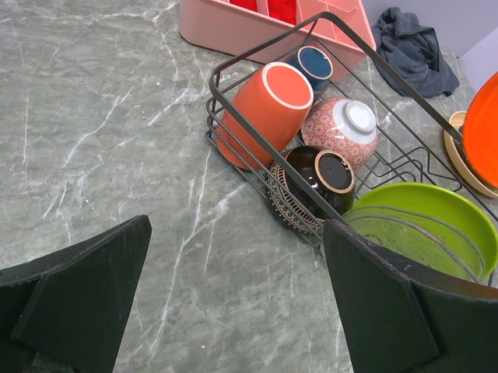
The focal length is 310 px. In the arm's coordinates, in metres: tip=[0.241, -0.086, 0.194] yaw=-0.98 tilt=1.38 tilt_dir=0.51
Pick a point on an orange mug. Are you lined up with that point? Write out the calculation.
Orange mug: pixel (274, 100)
Going straight down, the gripper lands at: (168, 285)
Gap right in the picture ≈ 0.053 m
Gap up in the picture ≈ 0.149 m
Picture right, in the arm's axes = (cos(yaw), sin(yaw)) = (cos(-0.98), sin(-0.98)) = (0.557, -0.830)
Picture up, in the arm's axes = (-sin(yaw), cos(yaw)) = (0.830, 0.557)
Move = gap right · picture right + gap up · picture up = 0.053 · (0.557, -0.830) + 0.149 · (0.830, 0.557) = (0.153, 0.039) m
Goal = tip + move = (0.241, -0.086) + (0.153, 0.039) = (0.394, -0.047) m
Length of the move = √(0.153² + 0.039²) = 0.158 m
Lined up (within 0.02 m)? 0.158 ≥ 0.02, so no
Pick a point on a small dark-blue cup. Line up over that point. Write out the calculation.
Small dark-blue cup: pixel (308, 60)
Going straight down, the gripper lands at: (168, 285)
Gap right in the picture ≈ 0.112 m
Gap up in the picture ≈ 0.253 m
Picture right, in the arm's axes = (cos(yaw), sin(yaw)) = (cos(-0.98), sin(-0.98)) = (0.557, -0.830)
Picture up, in the arm's axes = (-sin(yaw), cos(yaw)) = (0.830, 0.557)
Move = gap right · picture right + gap up · picture up = 0.112 · (0.557, -0.830) + 0.253 · (0.830, 0.557) = (0.272, 0.048) m
Goal = tip + move = (0.241, -0.086) + (0.272, 0.048) = (0.513, -0.038) m
Length of the move = √(0.272² + 0.048²) = 0.276 m
Lined up before moving (within 0.02 m)? 0.276 ≥ 0.02, so no
